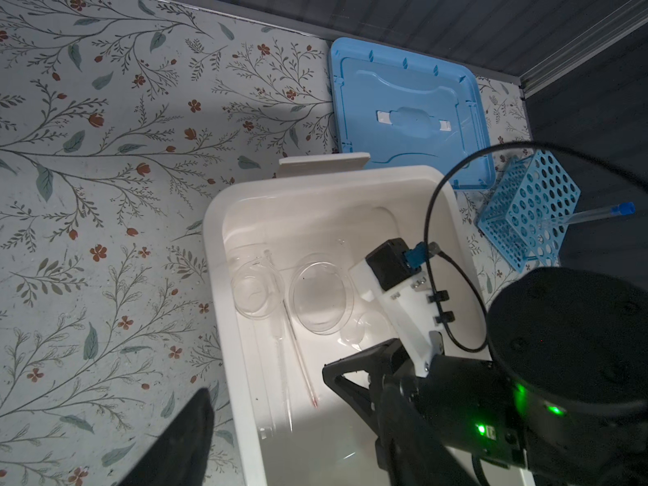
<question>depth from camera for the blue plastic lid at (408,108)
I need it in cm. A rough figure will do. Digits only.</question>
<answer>50</answer>
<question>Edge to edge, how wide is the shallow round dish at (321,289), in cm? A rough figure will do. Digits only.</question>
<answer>10</answer>
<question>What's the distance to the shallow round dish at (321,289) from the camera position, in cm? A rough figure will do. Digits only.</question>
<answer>39</answer>
